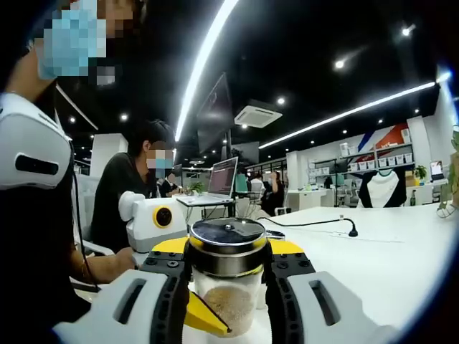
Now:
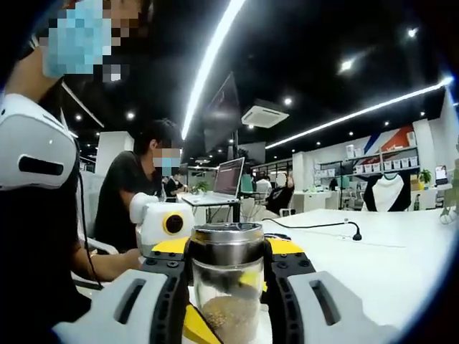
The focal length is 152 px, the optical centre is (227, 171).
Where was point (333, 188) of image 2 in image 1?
[328, 186]
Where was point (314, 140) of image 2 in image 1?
[308, 139]
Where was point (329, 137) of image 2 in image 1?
[323, 135]
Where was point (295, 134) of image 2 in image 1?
[289, 133]
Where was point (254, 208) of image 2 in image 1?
[250, 207]
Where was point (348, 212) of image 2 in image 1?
[343, 209]
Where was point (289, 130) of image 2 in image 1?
[282, 130]
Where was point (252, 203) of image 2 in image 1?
[247, 203]
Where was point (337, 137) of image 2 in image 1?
[331, 136]
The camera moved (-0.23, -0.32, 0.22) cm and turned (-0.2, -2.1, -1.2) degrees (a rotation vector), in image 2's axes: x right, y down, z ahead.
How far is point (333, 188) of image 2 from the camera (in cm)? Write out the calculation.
Match in image 1: (328, 186)
Lens distortion: too large to triangulate
Depth by eye ≈ 452.9 cm
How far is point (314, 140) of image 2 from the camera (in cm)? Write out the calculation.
Match in image 1: (308, 139)
Lens distortion: too large to triangulate
Depth by eye ≈ 506.7 cm
